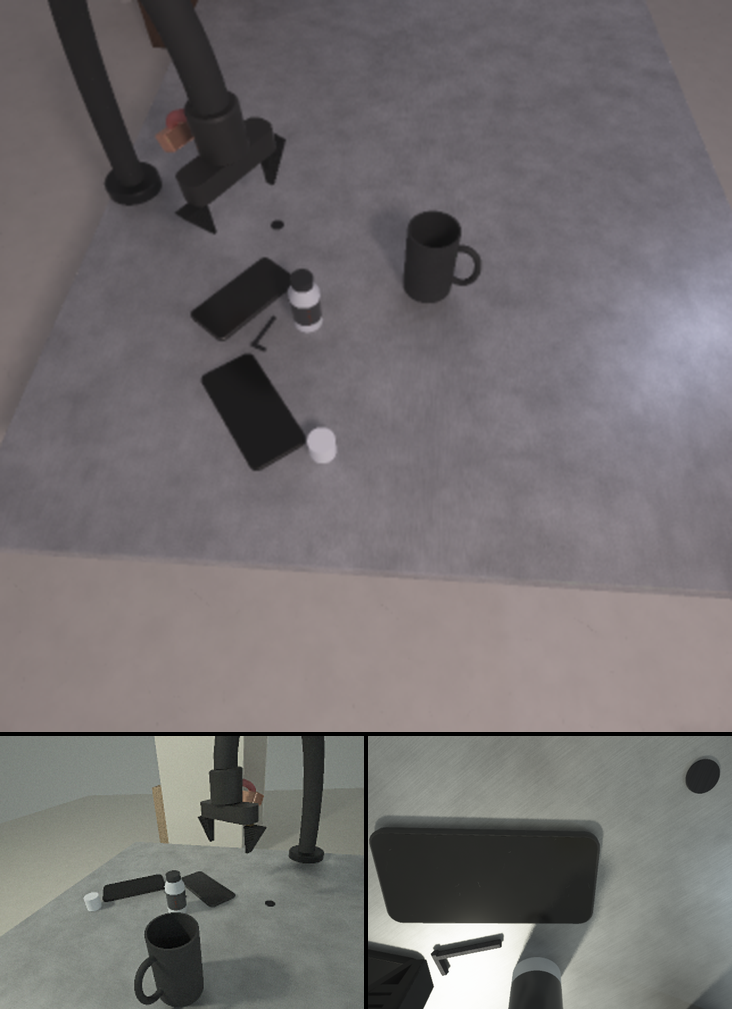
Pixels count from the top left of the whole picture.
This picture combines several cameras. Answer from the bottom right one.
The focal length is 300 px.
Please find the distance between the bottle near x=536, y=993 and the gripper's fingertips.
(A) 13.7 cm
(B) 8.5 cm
(A) 13.7 cm
